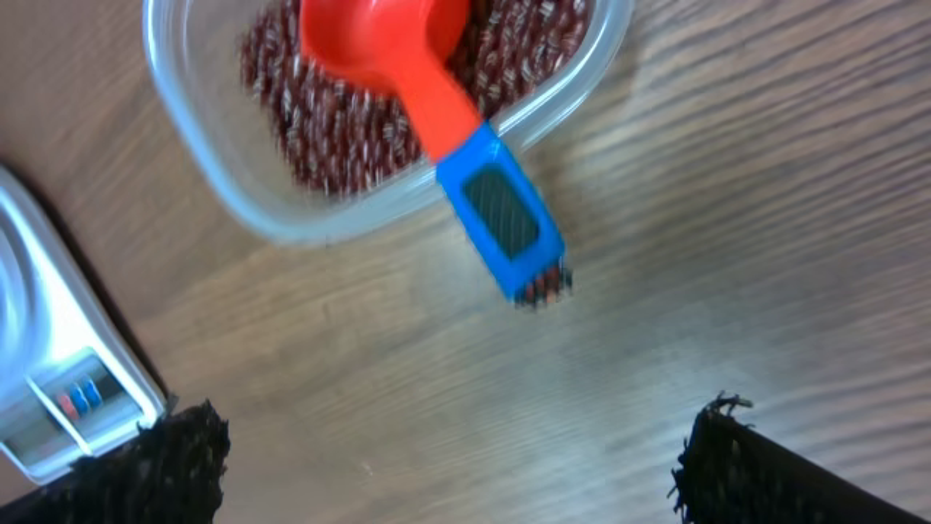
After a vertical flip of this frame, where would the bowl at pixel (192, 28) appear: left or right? left
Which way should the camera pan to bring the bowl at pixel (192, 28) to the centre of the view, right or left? left
